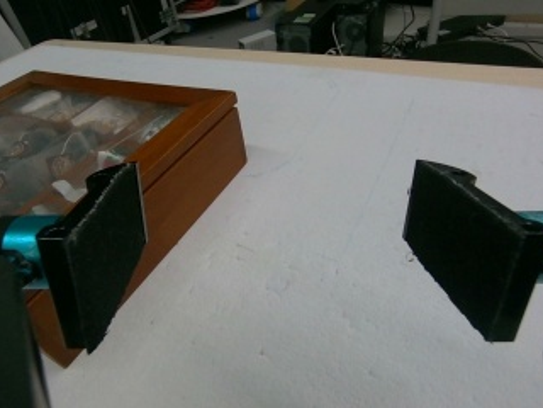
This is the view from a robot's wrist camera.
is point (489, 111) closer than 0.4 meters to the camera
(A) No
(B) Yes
(B)
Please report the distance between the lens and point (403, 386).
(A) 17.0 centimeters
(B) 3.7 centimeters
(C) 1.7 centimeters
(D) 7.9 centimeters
(A)
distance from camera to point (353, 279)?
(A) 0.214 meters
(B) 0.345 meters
(A)
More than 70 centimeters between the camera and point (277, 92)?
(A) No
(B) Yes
(A)
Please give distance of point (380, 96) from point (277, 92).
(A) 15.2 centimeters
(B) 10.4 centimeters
(B)
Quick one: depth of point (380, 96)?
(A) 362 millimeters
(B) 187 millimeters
(A)
